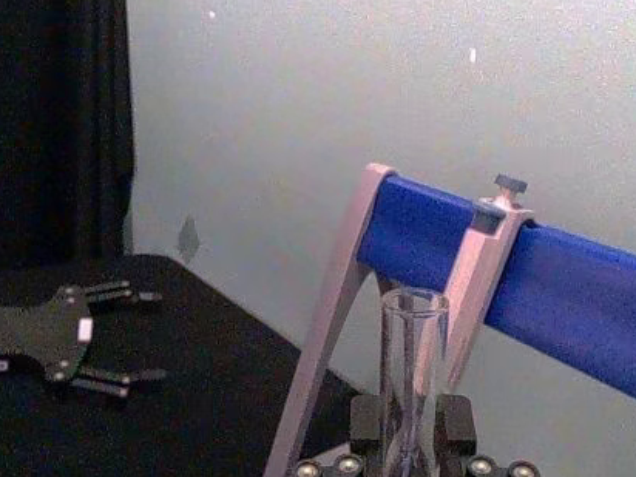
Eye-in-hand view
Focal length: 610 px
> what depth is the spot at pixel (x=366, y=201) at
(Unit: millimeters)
The spot at pixel (x=366, y=201) sits about 447 millimeters away.
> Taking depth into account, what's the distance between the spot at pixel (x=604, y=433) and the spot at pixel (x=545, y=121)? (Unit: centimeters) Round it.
24 centimeters
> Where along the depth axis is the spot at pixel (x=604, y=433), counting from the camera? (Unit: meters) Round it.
0.45 meters from the camera.
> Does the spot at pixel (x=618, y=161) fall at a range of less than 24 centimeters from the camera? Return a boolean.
False
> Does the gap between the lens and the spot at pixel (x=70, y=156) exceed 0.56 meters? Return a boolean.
True
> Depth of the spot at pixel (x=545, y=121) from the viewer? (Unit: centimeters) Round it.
45 centimeters.
